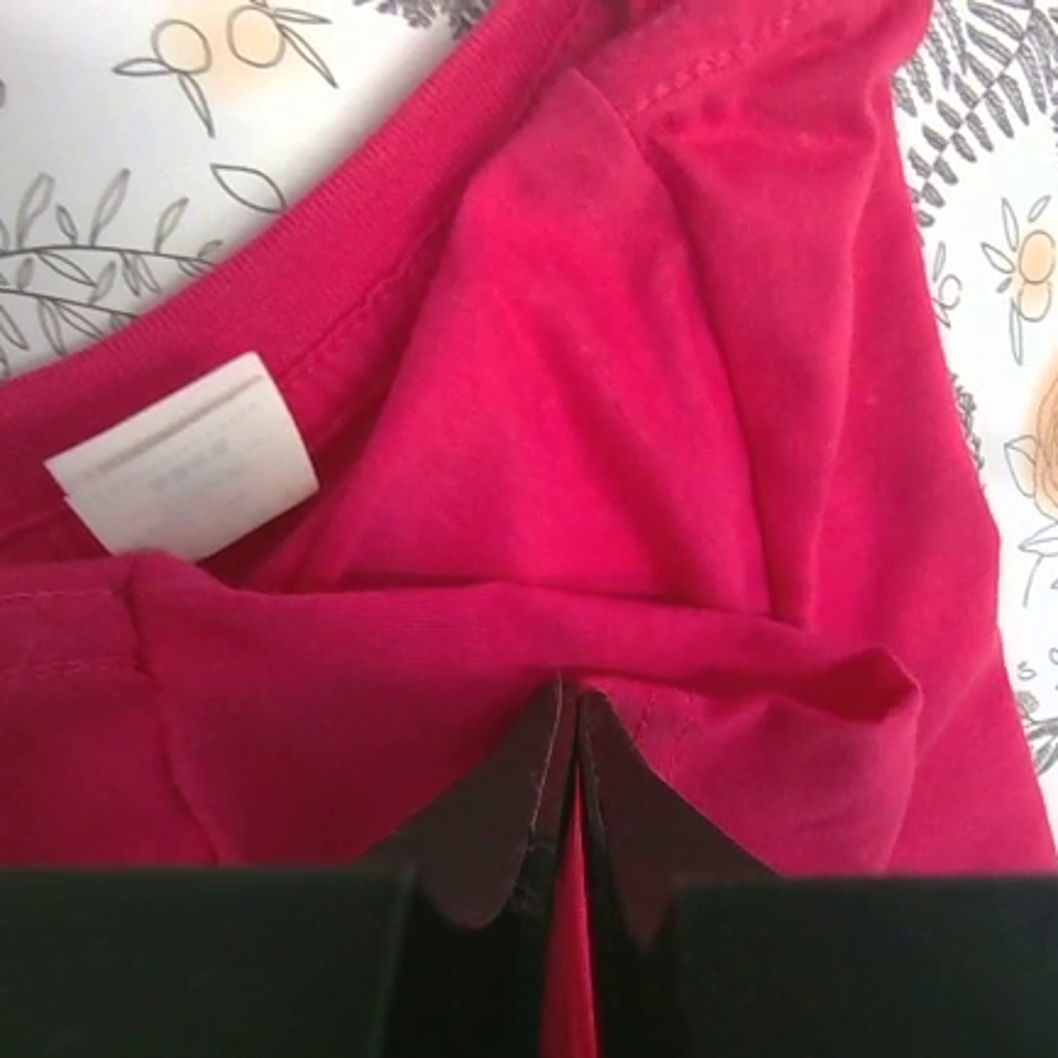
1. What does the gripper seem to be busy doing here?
Handling a piece of clothing
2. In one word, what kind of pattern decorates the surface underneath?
Botanical
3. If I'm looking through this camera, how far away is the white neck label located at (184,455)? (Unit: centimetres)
11 cm.
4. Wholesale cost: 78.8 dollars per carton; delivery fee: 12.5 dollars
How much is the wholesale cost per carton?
78.8 dollars
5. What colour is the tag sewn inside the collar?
The tag is white.
